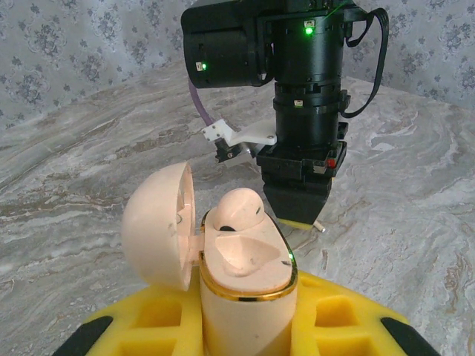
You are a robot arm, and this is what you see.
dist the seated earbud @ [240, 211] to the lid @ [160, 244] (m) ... 0.021
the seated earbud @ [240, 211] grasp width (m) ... 0.012
